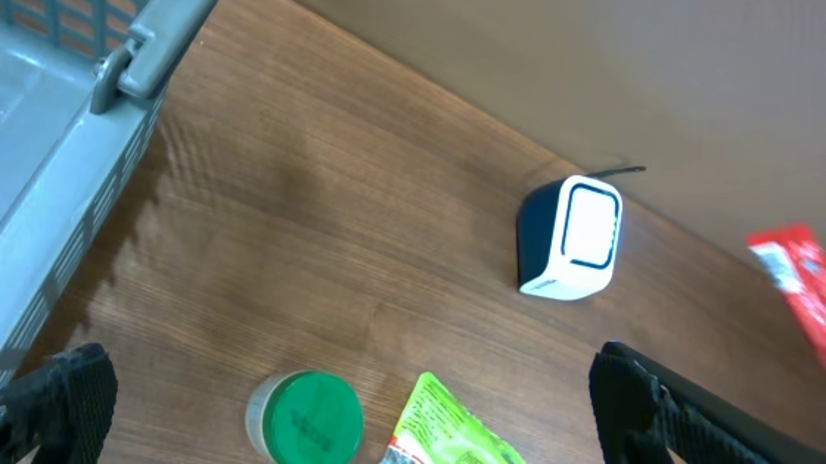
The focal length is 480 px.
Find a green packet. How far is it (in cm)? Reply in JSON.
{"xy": [440, 435], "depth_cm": 41.4}
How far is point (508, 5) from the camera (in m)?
0.460
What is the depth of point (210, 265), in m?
0.407
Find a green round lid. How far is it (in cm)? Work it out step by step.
Location: (313, 419)
Edges: (263, 417), (362, 417)
Span in the image = 362 − 263 = 99 px
Actual span ≈ 6.8 cm
Distance = focal length × actual span ÷ span in the image = 480 × 6.8 ÷ 99 = 33.0 cm
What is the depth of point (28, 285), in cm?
11.9
